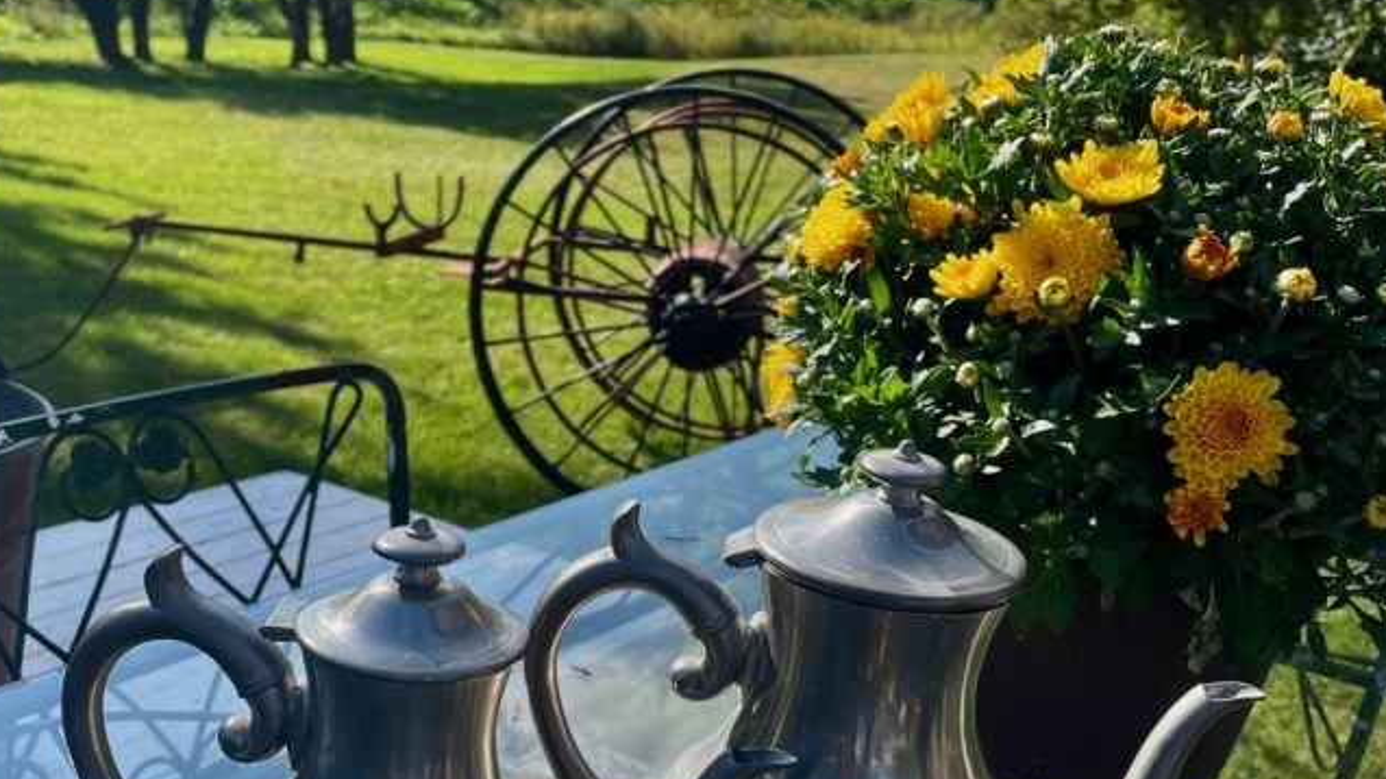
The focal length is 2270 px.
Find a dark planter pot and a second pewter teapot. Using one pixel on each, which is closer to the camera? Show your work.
Dark planter pot: pixel (1097, 701), depth ≈ 114.1 cm
Second pewter teapot: pixel (854, 767), depth ≈ 80.5 cm
Compare the depths: 80.5 < 114.1
Closer to the camera: second pewter teapot
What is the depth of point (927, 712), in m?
0.805
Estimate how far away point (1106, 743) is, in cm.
115.2
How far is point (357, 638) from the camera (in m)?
0.753
